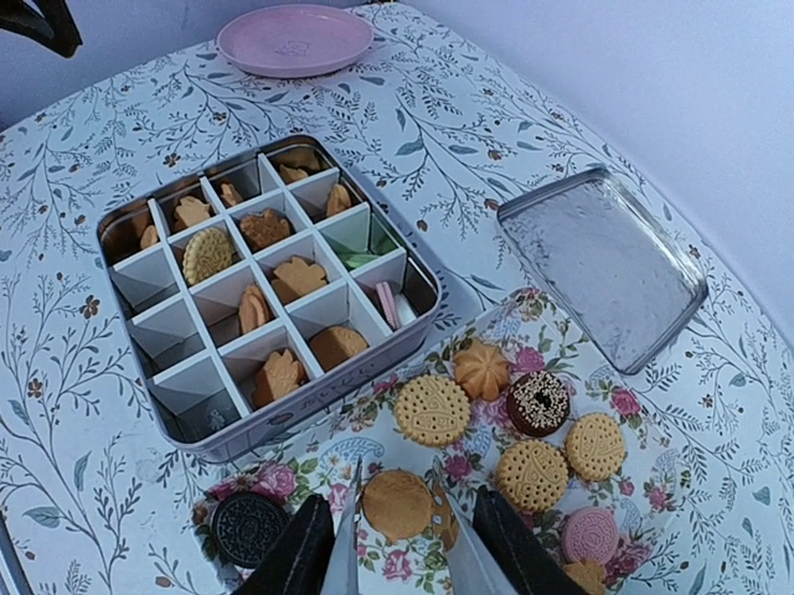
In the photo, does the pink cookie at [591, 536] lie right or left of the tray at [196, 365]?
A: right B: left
A
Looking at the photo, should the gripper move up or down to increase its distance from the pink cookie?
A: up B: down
A
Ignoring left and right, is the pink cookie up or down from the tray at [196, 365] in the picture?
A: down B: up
A
